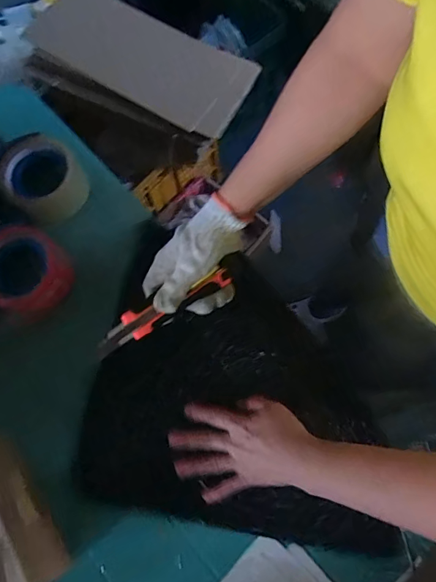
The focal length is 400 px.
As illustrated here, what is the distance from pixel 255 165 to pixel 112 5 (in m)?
0.864

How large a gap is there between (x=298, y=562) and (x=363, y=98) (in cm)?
45.8

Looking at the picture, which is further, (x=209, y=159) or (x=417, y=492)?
(x=209, y=159)

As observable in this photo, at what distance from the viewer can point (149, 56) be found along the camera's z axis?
0.927 m

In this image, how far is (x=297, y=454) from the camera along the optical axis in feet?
1.191

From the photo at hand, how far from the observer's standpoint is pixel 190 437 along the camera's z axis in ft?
1.430

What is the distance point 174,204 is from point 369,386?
72.2cm

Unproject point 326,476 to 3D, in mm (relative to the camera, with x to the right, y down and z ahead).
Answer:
(96, 164, 341)

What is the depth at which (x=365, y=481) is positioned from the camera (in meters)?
0.321

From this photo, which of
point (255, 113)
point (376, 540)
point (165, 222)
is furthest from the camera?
point (255, 113)

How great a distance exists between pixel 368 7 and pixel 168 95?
0.636 meters

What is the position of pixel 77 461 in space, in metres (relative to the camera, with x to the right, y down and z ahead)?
(-0.154, 0.188, 0.441)

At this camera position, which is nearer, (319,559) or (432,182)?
(432,182)

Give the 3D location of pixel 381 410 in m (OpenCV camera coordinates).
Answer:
(0.295, 0.214, 0.694)

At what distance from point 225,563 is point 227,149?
1.120 m

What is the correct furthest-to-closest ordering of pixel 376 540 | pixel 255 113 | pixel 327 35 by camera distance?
pixel 255 113, pixel 376 540, pixel 327 35

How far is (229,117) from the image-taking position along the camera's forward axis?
2.942ft

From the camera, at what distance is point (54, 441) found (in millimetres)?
445

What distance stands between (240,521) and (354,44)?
1.553ft

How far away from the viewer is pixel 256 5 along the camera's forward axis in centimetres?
137.3

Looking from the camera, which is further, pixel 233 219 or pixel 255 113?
pixel 255 113

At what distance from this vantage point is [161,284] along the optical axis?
42.5 cm

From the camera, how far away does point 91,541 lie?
1.304 ft
